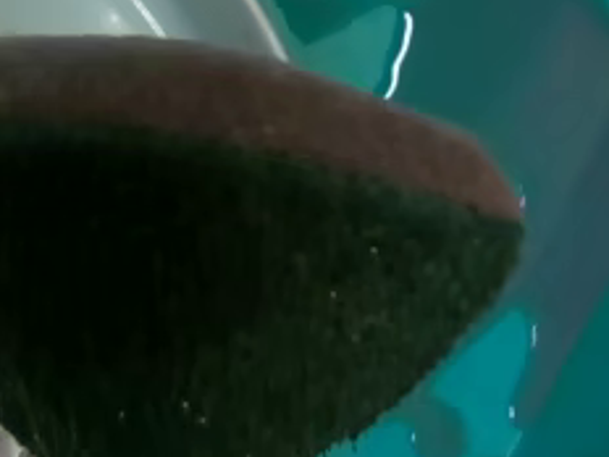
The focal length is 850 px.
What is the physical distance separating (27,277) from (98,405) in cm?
1.2

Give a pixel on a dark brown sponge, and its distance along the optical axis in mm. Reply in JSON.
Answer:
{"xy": [182, 271], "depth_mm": 63}

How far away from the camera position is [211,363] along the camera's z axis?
66mm

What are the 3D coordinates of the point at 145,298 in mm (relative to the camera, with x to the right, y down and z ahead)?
(-12, 5, 63)

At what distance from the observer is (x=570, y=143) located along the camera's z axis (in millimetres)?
173

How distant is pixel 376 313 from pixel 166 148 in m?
0.021

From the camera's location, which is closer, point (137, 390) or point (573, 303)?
point (137, 390)

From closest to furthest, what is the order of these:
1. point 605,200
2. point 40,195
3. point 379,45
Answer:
point 40,195 → point 379,45 → point 605,200

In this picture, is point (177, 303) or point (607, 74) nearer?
point (177, 303)

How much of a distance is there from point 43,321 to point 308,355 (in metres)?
0.021

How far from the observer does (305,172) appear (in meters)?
0.065

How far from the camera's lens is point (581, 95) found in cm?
17.1

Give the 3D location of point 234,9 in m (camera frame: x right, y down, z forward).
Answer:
(-0.012, -0.038, 0.145)

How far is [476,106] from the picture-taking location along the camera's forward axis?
166mm

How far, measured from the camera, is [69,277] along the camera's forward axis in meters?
0.062

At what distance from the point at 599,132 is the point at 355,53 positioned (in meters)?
0.051

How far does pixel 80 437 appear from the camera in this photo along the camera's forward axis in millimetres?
66

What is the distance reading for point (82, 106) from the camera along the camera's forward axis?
6.3 centimetres
